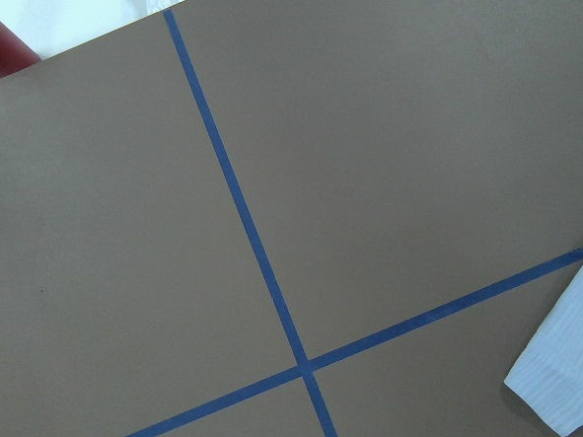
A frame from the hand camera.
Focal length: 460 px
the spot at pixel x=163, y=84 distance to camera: 47.6 cm.
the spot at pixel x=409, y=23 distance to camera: 46.5 cm.
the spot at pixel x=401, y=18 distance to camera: 46.7 cm.
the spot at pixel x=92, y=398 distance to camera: 41.4 cm.
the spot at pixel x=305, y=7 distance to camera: 48.0 cm.
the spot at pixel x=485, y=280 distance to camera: 40.4 cm.
